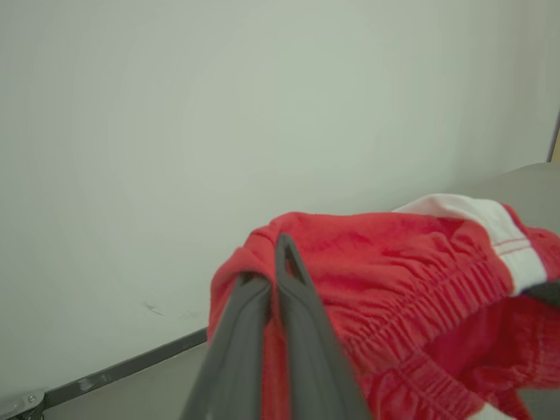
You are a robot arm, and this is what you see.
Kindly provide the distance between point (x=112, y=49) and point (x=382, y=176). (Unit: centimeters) About 83.2 centimeters.
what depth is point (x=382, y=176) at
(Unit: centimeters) About 98.7 centimeters.
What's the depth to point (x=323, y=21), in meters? About 0.722 meters.
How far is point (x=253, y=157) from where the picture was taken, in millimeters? About 752 millimeters.
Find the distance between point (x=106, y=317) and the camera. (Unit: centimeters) About 68.4 centimeters.
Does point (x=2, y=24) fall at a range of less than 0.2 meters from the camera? No.
